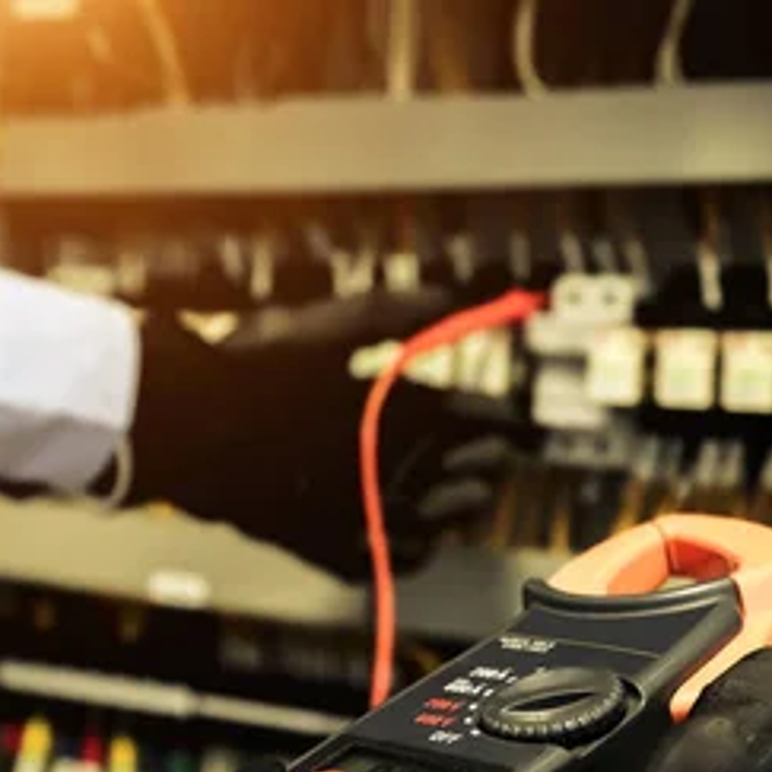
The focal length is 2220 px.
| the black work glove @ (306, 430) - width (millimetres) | 105 |
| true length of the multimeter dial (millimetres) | 40 |
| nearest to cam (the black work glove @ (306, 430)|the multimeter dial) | multimeter dial |
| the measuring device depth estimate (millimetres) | 599 |
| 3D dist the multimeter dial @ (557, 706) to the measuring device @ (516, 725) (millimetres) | 17 |
